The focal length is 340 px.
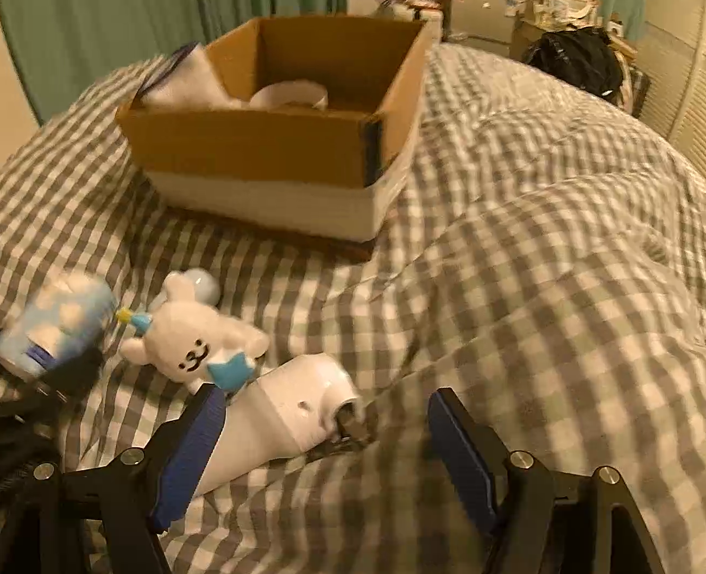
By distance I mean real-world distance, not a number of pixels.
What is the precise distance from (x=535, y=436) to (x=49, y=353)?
0.197 metres

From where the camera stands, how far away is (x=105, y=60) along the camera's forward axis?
72.8 cm

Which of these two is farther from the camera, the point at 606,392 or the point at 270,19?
the point at 270,19

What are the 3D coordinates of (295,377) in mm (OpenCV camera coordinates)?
(-25, 40, 142)

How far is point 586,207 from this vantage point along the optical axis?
0.172 m

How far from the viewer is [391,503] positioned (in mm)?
101

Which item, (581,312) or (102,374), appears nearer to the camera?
(581,312)

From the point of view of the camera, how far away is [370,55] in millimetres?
274

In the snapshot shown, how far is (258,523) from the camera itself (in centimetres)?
12.3

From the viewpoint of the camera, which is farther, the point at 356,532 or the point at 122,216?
the point at 122,216

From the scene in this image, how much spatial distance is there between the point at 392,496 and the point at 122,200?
26.8 cm

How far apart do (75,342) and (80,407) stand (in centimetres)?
4.1

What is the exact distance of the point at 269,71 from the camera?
0.312 metres

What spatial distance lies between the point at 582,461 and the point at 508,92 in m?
0.436

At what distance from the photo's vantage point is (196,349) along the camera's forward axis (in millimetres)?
148

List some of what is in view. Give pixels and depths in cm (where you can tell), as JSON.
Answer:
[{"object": "black bag", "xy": [578, 59]}, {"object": "white plush bunny", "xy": [194, 342], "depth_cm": 14.7}, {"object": "white tube", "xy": [288, 96], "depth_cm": 30.9}, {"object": "pale blue bottle", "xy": [202, 282], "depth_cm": 18.0}, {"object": "cardboard box", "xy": [273, 154], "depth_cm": 15.7}, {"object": "checked bedcover", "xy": [545, 290], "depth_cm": 13.1}]

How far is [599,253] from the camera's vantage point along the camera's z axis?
13.0cm

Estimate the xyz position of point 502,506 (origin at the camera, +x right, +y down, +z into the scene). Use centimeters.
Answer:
(3.5, 4.9, 5.9)
